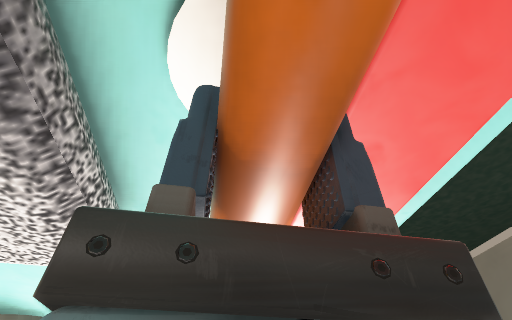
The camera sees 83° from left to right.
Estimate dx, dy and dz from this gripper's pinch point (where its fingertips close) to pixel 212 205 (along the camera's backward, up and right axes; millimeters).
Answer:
(-4, -35, -24)

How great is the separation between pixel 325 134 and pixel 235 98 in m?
0.028

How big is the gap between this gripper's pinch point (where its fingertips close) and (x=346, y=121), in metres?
0.036

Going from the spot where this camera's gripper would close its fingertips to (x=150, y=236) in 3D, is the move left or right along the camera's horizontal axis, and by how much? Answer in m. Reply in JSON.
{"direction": "left", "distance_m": 0.026}

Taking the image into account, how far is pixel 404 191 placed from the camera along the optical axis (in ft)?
0.739

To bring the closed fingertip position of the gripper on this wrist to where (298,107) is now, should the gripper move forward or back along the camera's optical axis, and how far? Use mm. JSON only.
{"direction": "back", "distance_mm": 59}

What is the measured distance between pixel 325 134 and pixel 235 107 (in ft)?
0.088

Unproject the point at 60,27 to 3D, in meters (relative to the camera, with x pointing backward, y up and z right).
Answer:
(-0.145, 0.066, -0.097)

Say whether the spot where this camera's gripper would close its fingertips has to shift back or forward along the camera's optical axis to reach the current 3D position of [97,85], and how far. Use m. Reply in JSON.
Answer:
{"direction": "forward", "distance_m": 0.040}

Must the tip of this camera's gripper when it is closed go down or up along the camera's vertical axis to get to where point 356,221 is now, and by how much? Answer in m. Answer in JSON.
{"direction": "down", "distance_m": 0.032}

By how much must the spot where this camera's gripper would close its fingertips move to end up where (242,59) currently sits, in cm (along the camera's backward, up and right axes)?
(6.1, 1.0, -0.7)

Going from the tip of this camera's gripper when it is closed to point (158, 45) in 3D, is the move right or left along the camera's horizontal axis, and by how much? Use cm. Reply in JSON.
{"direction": "left", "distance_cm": 5.4}

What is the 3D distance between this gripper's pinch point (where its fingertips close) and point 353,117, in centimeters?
6.7

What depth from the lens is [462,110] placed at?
0.544 feet

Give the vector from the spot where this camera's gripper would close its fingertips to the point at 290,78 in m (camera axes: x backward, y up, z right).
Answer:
(0.064, 0.004, 0.004)

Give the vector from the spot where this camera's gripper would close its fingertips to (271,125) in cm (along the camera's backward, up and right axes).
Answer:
(5.3, -0.5, 0.0)

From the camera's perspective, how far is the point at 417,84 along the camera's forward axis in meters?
0.153

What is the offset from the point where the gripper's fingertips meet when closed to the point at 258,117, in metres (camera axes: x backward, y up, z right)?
(0.054, -0.003, -0.003)

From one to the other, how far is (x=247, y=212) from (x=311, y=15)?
0.074m

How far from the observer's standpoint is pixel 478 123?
0.173 metres
